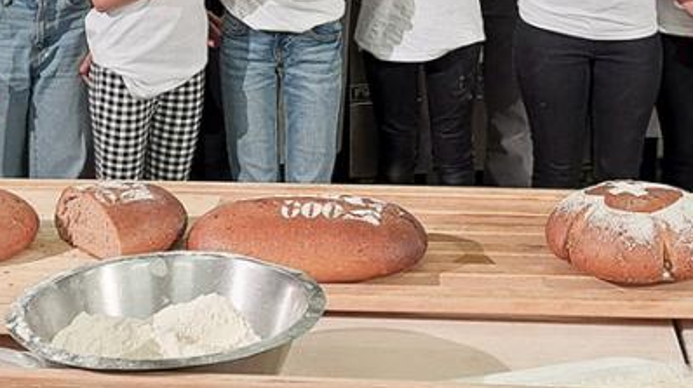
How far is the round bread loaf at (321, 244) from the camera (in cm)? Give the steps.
Opposite edges: (185, 238), (429, 238)
Real size ~ 27.9 cm
Size in the image = 429 - 185 = 244 px
Focal length ~ 1330 px
Depth = focal length * real size / size in the image = 1330 * 27.9 / 244 = 152.1 cm
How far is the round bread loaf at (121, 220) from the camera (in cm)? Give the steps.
Opposite edges: (54, 220), (188, 220)
Real size ~ 16.0 cm
Size in the image = 188 - 54 = 134 px
Depth = focal length * real size / size in the image = 1330 * 16.0 / 134 = 158.8 cm
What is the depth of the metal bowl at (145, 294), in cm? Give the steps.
Opposite edges: (8, 312), (325, 310)
Real size ~ 32.8 cm
Size in the image = sqrt((325 - 8)**2 + (312 - 310)**2) = 317 px
Depth = focal length * real size / size in the image = 1330 * 32.8 / 317 = 137.6 cm
